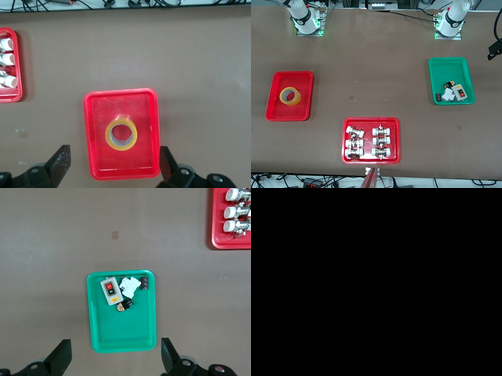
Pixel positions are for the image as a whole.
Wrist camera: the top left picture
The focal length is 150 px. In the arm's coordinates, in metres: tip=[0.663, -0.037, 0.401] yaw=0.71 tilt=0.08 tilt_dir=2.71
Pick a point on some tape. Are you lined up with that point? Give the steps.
Tape: at (121, 134)
Spot straight below the gripper: (126, 105)
Error right in the image ≈ -0.020 m
Error up in the image ≈ -0.111 m
Image right, in the arm's axes = (cos(yaw), sin(yaw)) = (cos(0.71), sin(0.71)) = (0.758, 0.652)
Image up, in the arm's axes = (-sin(yaw), cos(yaw)) = (-0.652, 0.758)
Move = error right · image right + error up · image up = -0.020 · (0.758, 0.652) + (-0.111) · (-0.652, 0.758) = (0.057, -0.097) m
Target = tip + move = (0.663, -0.037) + (0.057, -0.097) = (0.720, -0.134) m
Length of the move = √(0.057² + (-0.097)²) = 0.113 m
Lined up (within 0.02 m)? 0.113 ≥ 0.02, so no
